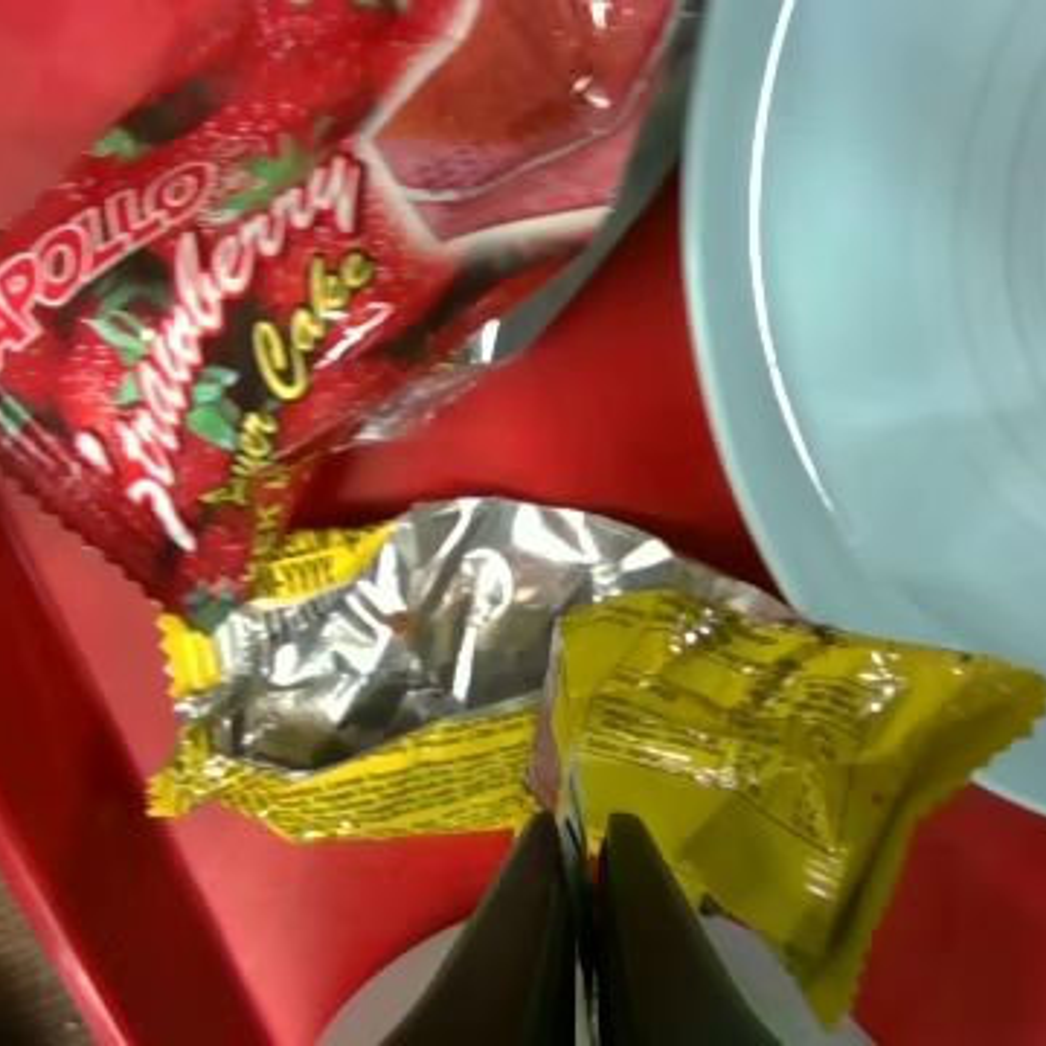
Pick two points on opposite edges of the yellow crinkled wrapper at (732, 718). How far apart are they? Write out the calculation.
Actual size ≈ 5.0 cm
Opposite edges: (573, 614), (909, 833)
Size in the image = √((909 − 573)² + (833 − 614)²) = 401 px
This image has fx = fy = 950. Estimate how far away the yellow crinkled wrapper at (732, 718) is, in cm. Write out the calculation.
Distance = focal length × actual size ÷ size in the image = 950 × 5.0 ÷ 401 = 11.8 cm
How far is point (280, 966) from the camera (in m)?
0.154
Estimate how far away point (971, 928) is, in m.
0.166
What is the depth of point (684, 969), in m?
0.063
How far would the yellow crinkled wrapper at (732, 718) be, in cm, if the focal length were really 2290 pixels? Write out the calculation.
Distance = focal length × actual size ÷ size in the image = 2290 × 5.0 ÷ 401 = 28.6 cm
